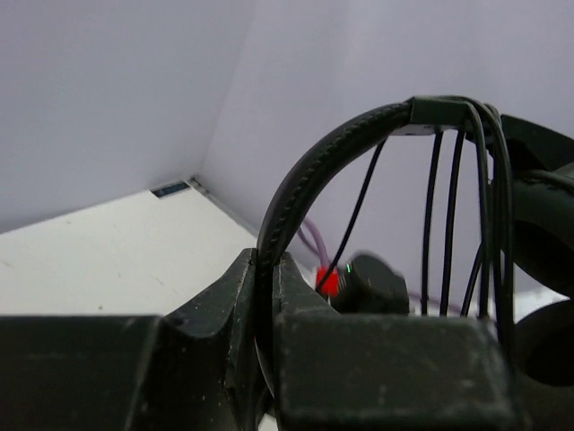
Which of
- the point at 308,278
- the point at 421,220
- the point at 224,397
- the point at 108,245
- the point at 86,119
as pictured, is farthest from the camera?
the point at 308,278

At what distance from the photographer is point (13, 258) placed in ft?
1.847

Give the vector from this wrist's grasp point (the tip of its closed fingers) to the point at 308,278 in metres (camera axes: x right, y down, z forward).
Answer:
(0.071, 0.125, 0.689)

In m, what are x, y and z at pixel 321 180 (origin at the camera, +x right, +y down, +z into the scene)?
(0.015, -0.014, 0.126)

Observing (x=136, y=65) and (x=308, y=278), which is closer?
(x=136, y=65)

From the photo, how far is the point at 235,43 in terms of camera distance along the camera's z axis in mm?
776

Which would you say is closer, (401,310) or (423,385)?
(423,385)

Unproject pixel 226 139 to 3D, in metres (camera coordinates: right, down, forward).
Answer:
(-0.137, -0.202, 0.898)

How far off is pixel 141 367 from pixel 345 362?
21 mm

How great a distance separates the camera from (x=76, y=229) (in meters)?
0.658

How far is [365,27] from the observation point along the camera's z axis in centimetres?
65.9

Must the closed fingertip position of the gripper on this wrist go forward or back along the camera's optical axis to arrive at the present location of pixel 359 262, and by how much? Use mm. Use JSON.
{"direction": "forward", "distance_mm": 219}

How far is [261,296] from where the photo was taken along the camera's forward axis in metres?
0.123

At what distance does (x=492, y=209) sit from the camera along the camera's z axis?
0.150 metres

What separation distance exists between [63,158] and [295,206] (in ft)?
2.049

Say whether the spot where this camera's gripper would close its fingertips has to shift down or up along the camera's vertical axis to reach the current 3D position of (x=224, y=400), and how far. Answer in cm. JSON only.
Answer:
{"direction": "down", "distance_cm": 1.8}

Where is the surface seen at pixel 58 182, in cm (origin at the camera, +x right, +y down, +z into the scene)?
(-39.9, -6.5, 62.8)

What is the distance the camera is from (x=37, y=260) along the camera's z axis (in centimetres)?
57.7

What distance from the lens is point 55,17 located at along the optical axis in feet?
1.540

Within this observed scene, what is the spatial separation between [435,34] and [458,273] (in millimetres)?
455

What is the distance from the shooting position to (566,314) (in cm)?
16.6

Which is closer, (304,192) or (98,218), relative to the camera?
(304,192)

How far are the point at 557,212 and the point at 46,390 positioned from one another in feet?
0.601

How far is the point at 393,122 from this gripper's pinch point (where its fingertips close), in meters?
0.074

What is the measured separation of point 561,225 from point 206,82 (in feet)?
2.479

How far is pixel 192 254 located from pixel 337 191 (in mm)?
344

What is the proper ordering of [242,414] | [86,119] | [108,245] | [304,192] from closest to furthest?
[242,414]
[304,192]
[86,119]
[108,245]
